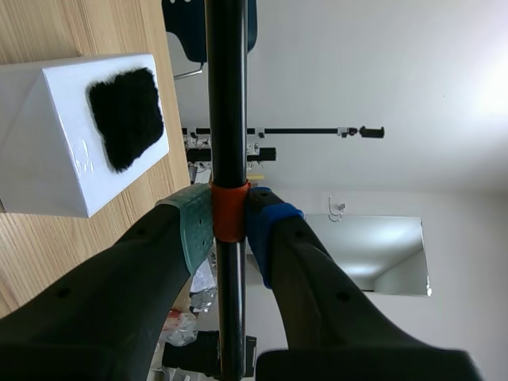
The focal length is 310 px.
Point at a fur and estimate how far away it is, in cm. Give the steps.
Position in the image: (125, 118)
Opposite edges: (115, 75), (142, 153)
Span in pixels = √((142 − 115)² + (153 − 75)²) = 83 px
Real span ≈ 7.2 cm
Distance from the camera = focal length × real span ÷ span in pixels = 310 × 7.2 ÷ 83 = 26.9 cm
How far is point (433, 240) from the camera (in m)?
2.322
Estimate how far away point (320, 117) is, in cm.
182.4
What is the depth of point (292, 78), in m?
1.590
